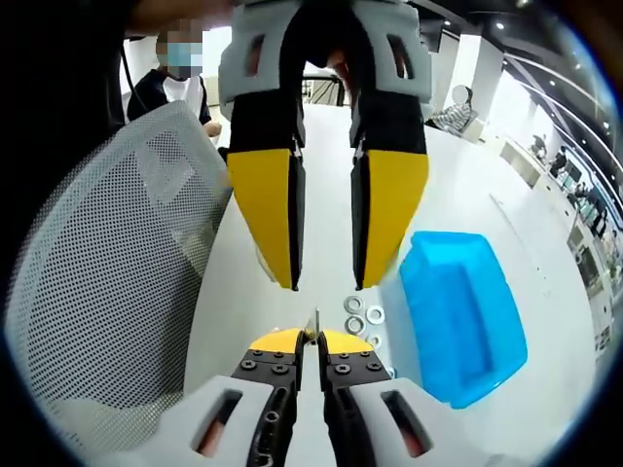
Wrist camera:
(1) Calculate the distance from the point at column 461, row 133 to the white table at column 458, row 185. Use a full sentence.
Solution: The white table at column 458, row 185 lies at a distance from the point at column 461, row 133 of about 1.940 m.
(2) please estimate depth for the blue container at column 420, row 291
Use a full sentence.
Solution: The z-distance from the camera to the blue container at column 420, row 291 is 0.168 m.
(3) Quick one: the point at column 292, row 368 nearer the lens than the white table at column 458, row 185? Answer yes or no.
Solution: yes
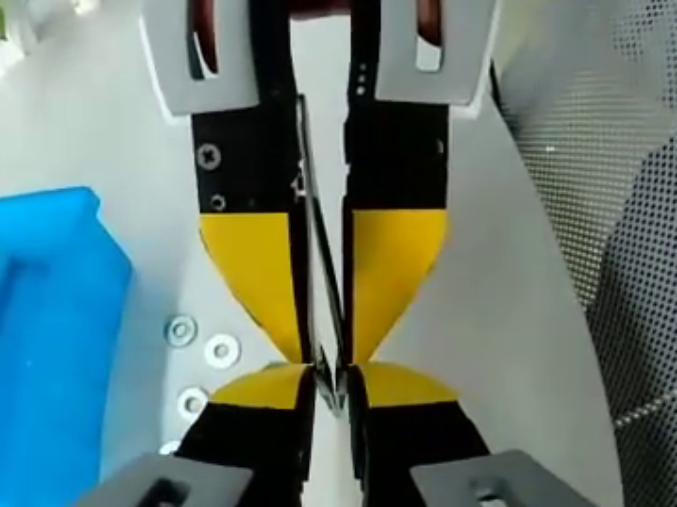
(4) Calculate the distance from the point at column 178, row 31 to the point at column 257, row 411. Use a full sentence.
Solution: The point at column 257, row 411 lies at a distance from the point at column 178, row 31 of about 0.084 m.
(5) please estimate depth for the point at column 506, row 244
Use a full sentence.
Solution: The z-distance from the camera to the point at column 506, row 244 is 0.178 m.
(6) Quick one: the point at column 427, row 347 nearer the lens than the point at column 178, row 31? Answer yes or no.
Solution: no
